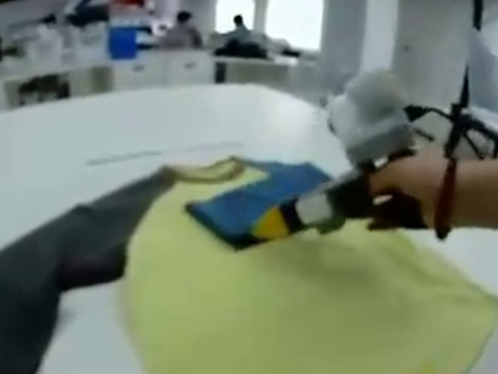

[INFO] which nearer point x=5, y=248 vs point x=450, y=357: point x=450, y=357
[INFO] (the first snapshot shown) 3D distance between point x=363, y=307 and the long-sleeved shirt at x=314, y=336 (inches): 2.6
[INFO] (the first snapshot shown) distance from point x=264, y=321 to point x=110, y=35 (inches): 97.7
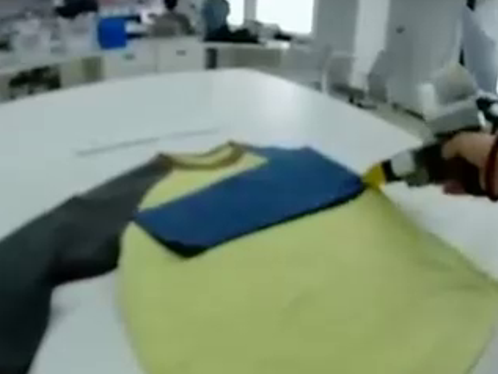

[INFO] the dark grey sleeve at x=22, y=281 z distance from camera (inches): 9.3
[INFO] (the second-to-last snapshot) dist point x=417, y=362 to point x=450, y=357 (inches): 1.6
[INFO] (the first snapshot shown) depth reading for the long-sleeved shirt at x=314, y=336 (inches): 9.5
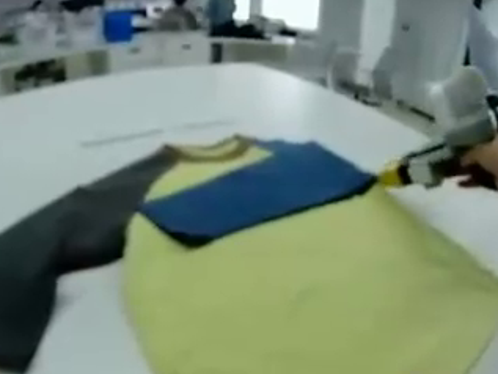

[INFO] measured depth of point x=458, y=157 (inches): 12.5
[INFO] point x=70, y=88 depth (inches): 33.4
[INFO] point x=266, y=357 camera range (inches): 8.1
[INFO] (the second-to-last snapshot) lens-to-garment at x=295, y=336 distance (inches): 9.0
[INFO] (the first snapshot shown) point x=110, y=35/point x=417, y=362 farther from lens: point x=110, y=35
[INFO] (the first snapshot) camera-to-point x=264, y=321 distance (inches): 9.9
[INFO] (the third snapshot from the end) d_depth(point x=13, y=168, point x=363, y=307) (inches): 8.0
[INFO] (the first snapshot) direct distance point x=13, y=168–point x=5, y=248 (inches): 10.8
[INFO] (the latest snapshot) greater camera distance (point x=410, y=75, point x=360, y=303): point x=410, y=75
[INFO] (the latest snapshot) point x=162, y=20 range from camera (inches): 158.0
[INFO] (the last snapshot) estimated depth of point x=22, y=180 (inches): 15.3
